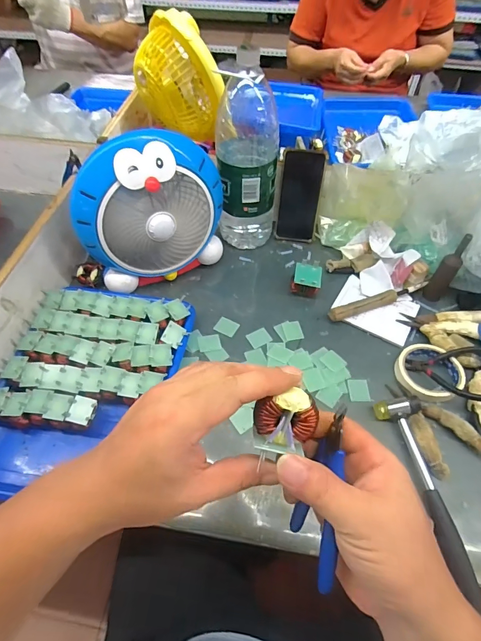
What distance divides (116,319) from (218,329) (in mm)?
164

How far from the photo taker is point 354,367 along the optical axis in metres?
0.598

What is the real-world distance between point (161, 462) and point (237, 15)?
8.344 ft

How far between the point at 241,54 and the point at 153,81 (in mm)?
324

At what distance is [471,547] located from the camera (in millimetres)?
451

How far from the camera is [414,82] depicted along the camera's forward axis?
2.159m

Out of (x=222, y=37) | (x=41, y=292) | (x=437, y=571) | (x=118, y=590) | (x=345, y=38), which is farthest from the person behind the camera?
(x=222, y=37)

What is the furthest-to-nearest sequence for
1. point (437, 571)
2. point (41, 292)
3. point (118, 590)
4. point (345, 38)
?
point (345, 38)
point (41, 292)
point (118, 590)
point (437, 571)

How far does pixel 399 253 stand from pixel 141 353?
0.470 m

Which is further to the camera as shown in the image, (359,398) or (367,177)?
(367,177)

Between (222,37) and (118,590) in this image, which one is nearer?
(118,590)

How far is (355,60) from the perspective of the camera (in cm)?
113.3

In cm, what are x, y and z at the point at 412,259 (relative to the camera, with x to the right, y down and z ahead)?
(29.5, -10.5, 64.8)

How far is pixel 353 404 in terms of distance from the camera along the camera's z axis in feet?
1.820

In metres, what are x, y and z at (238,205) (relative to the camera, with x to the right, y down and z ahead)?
(-0.003, -0.202, 0.664)

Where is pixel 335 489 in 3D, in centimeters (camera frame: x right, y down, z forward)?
(6.0, 10.6, 23.6)

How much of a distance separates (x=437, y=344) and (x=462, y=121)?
1.385 ft

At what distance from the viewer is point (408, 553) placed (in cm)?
22.2

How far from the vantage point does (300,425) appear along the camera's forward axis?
0.249 metres

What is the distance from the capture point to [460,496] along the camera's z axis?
1.576 ft

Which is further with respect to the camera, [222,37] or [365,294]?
[222,37]

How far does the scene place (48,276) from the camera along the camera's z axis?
25.02 inches

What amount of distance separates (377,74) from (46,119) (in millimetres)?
956
